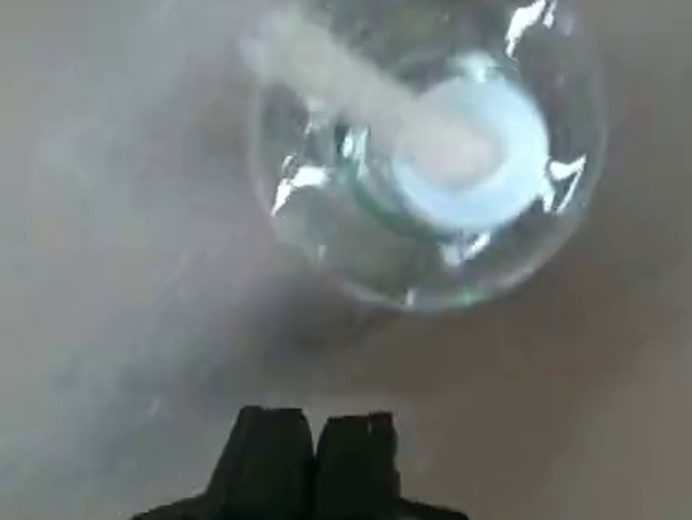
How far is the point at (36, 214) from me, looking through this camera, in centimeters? 20.3 cm.
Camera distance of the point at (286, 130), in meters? 0.194 m.
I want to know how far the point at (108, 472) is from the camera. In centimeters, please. 22.3 cm.
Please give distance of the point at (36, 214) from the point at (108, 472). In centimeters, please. 8.1 cm.
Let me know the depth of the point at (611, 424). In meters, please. 0.216 m.
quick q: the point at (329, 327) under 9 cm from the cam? No.
